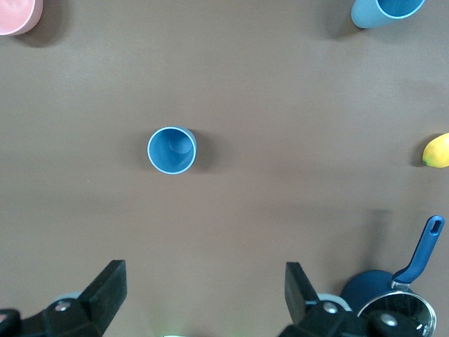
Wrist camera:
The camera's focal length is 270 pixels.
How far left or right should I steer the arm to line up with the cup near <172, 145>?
left: 0.094 m
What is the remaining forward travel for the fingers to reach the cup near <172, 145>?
0.391 m
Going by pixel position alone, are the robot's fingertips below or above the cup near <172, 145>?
below
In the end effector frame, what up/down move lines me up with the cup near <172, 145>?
up: 0.063 m
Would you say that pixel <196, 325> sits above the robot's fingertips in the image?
no
